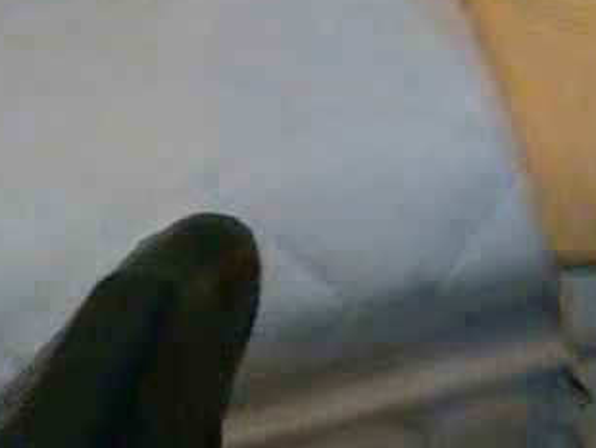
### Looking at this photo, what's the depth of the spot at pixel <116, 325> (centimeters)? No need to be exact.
7 cm

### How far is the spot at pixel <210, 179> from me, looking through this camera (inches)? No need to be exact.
16 in

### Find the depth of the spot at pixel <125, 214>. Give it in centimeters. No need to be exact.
40 cm

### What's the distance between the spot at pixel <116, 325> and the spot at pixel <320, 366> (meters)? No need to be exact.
0.31 m

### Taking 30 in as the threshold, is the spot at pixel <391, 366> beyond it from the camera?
no

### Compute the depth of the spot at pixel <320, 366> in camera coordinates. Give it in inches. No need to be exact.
15 in

